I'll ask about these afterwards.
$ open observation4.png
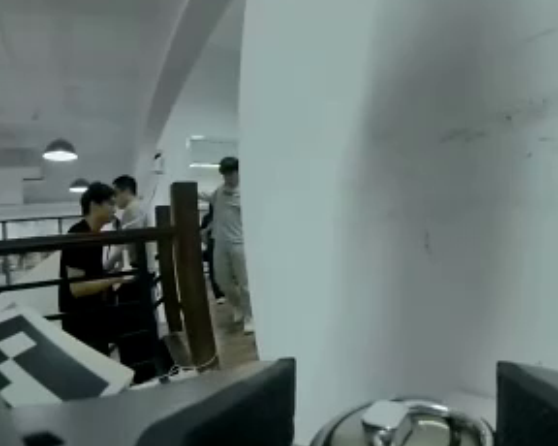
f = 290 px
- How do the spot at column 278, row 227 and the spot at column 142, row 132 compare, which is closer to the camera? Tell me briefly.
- Looks like the spot at column 278, row 227.
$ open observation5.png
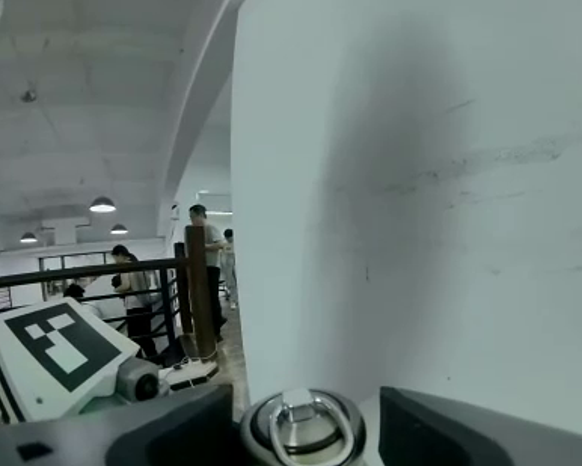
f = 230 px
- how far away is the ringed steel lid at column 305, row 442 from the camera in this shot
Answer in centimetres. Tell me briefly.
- About 5.9 centimeters.
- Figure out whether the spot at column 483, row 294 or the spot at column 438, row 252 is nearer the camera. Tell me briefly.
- It looks like the spot at column 483, row 294 is nearer.
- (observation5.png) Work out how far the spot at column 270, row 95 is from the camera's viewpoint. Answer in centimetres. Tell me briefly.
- The spot at column 270, row 95 sits about 56.9 centimeters away.
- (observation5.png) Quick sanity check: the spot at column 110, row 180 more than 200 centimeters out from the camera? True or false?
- true
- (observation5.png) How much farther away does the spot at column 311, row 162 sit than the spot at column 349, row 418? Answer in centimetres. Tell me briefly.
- Roughly 35.5 centimeters.
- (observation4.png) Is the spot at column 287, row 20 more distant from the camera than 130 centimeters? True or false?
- false
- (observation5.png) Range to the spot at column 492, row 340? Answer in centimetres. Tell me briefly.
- It's about 16.2 centimeters away.
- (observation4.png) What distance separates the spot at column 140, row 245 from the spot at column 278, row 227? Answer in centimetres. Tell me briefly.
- Best guess: 149.4 centimeters.
